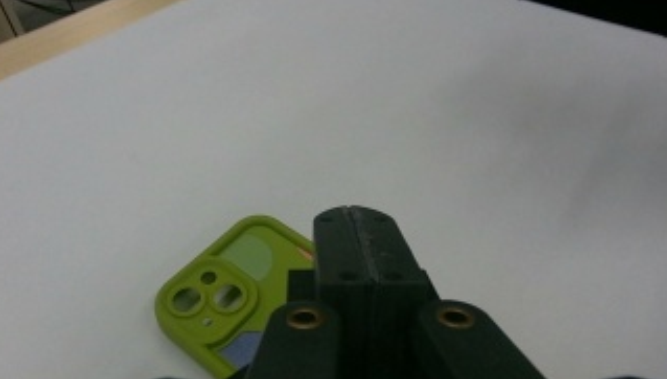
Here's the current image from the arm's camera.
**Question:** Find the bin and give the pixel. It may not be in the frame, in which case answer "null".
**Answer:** null

